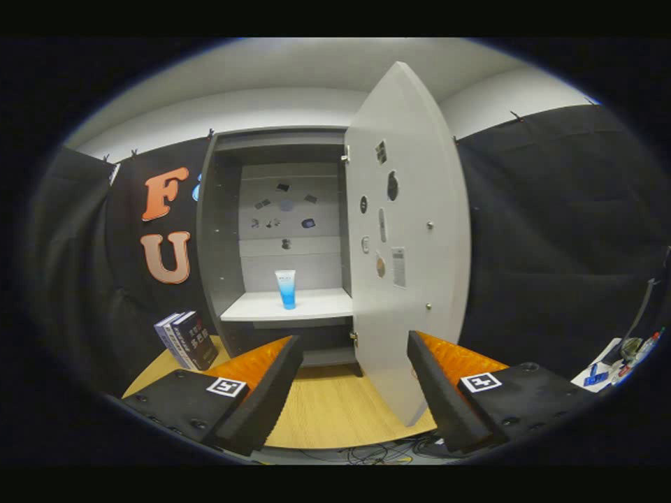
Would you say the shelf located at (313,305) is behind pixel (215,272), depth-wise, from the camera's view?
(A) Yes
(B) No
A
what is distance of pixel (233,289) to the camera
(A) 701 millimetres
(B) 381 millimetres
A
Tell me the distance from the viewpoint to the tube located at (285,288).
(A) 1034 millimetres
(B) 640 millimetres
B
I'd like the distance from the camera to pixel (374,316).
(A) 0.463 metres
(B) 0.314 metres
A
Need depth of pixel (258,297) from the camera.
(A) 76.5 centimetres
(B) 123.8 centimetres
A
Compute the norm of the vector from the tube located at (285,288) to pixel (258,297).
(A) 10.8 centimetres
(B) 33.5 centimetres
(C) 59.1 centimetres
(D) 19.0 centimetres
D
